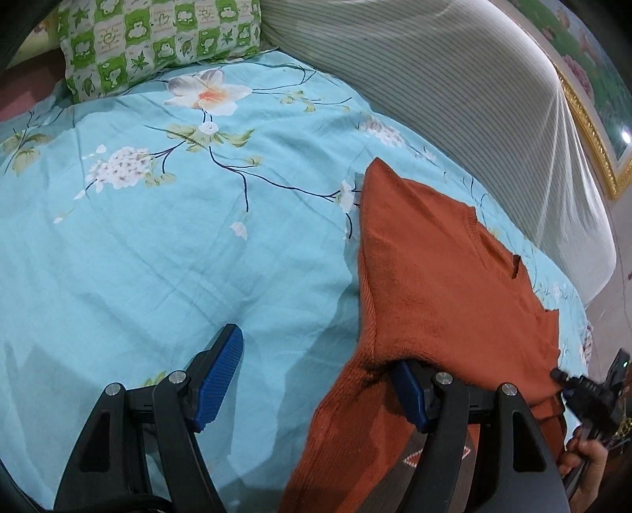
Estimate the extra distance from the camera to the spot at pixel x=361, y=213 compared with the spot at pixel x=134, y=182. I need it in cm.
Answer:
Roughly 6.0 centimeters.
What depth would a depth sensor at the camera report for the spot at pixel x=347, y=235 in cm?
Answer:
The spot at pixel x=347, y=235 sits about 19.6 centimeters away.
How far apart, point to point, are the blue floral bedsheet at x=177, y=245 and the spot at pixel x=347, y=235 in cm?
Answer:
Around 12.8 centimeters, point to point.
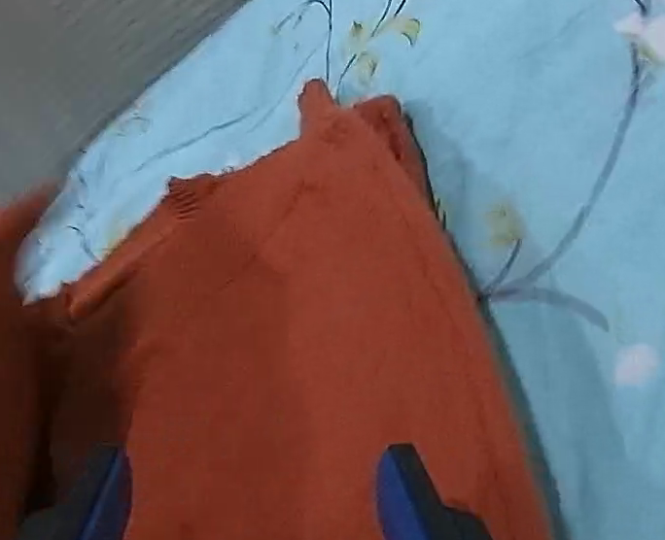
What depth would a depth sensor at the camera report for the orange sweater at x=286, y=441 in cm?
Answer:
The orange sweater at x=286, y=441 sits about 20.7 centimeters away.
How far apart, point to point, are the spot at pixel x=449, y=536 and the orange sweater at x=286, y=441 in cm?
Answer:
Around 12.6 centimeters, point to point.
